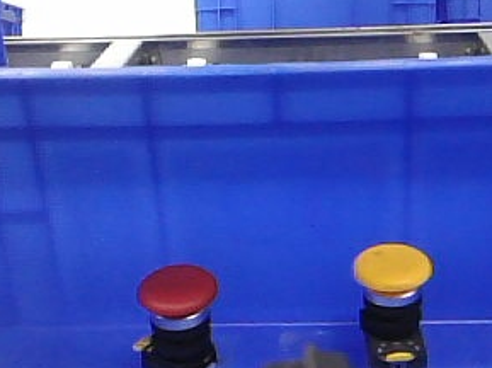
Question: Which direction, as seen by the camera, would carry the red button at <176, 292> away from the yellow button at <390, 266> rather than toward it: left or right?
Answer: Left.

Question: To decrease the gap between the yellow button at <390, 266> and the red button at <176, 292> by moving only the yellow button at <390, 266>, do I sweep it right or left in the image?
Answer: Left.

